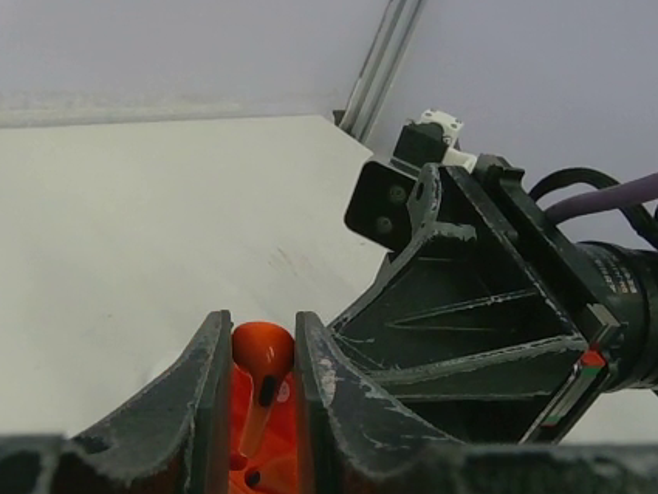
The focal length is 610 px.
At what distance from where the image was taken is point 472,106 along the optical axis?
0.740 metres

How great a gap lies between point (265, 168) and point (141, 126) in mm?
133

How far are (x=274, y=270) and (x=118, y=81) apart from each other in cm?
25.2

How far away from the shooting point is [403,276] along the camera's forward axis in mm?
197

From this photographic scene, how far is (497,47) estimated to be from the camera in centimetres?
70.7

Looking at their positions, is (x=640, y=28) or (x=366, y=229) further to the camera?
(x=640, y=28)

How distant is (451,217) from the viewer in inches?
8.92

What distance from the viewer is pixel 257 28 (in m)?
0.645

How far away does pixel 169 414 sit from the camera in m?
0.084

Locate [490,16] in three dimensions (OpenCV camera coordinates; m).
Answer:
(0.182, -0.264, 0.705)

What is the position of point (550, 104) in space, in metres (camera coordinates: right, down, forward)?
(0.240, -0.156, 0.681)

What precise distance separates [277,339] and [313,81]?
0.659 meters

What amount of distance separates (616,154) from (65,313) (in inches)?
21.92

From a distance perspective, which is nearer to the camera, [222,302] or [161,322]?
[161,322]

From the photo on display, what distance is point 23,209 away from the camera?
0.427 m

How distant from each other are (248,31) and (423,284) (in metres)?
0.515

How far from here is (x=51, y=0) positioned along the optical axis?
47.3 centimetres

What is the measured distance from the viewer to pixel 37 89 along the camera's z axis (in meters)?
0.510

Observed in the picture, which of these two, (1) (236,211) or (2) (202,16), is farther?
(2) (202,16)

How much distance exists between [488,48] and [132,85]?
406mm

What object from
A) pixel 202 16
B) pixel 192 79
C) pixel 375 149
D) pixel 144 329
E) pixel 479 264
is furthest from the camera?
pixel 375 149

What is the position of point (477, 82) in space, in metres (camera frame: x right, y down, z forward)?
(0.174, -0.194, 0.730)

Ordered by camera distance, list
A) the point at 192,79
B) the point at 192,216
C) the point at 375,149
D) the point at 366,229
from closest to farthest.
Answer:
the point at 366,229 < the point at 192,216 < the point at 192,79 < the point at 375,149
